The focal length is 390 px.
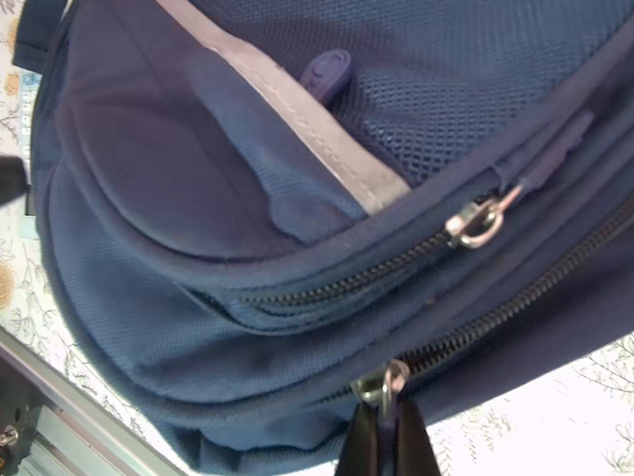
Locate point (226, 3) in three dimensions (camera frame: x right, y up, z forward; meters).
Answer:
(-0.033, 0.083, 0.150)

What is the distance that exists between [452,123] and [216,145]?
0.066 metres

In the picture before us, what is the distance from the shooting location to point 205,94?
125 mm

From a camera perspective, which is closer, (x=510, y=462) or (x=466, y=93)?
(x=466, y=93)

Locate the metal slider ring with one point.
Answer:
(388, 378)

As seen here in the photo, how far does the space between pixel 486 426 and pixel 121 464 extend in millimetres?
275

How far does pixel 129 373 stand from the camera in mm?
119

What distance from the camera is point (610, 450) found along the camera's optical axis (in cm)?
17.5

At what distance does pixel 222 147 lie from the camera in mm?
114

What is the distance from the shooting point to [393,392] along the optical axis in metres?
0.086

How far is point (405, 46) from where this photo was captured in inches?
4.11

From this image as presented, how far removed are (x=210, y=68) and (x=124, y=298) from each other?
0.069m

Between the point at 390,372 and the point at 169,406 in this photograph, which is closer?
the point at 390,372

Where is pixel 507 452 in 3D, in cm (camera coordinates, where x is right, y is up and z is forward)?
(10.1, -10.5, 20.0)

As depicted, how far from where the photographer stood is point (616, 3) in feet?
0.258

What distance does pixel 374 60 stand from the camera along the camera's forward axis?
10.7cm

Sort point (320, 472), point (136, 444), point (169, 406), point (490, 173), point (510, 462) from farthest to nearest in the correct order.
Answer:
point (136, 444) → point (320, 472) → point (510, 462) → point (169, 406) → point (490, 173)

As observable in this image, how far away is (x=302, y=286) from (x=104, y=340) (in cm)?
6.5
